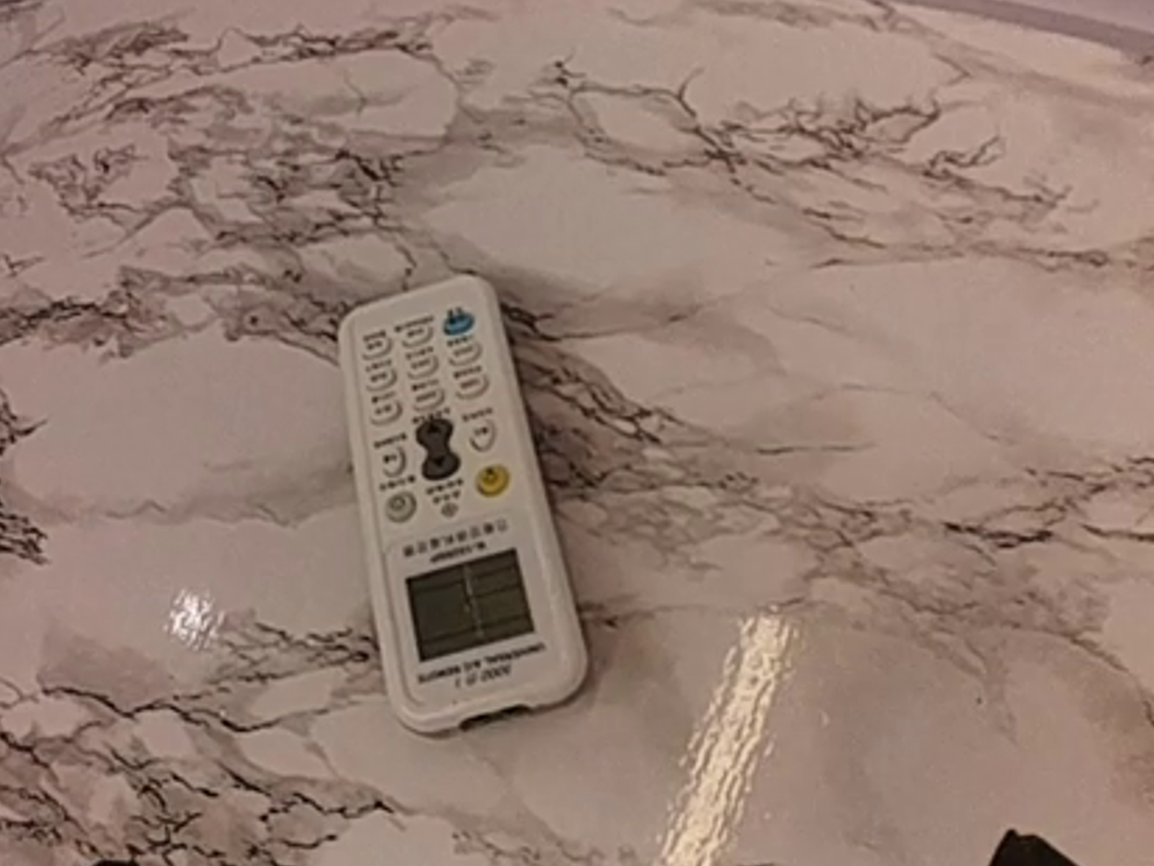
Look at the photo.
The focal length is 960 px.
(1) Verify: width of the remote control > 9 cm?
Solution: Nope
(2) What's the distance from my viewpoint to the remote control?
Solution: 22.9 cm
